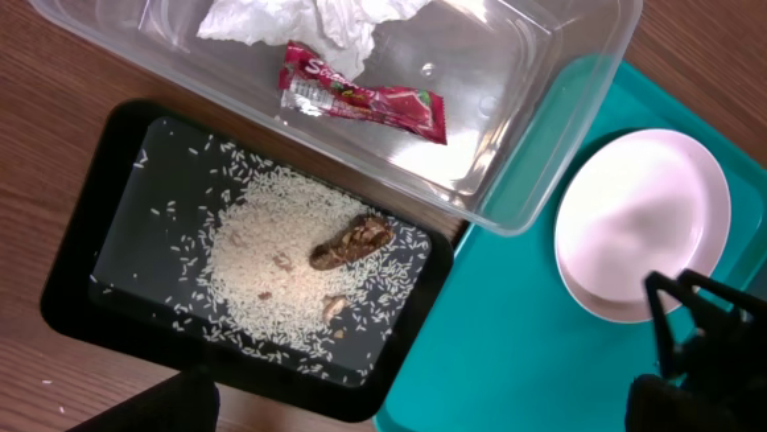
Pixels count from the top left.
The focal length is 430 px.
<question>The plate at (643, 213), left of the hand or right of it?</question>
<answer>right</answer>
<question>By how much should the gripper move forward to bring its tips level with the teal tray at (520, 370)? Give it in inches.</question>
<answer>10.3 inches</answer>
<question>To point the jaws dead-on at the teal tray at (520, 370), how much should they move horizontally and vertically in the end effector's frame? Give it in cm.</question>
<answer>9.9 centimeters right, 24.0 centimeters down</answer>
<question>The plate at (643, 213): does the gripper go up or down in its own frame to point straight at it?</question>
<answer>down</answer>
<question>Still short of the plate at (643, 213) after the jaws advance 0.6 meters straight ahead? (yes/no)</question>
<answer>no</answer>
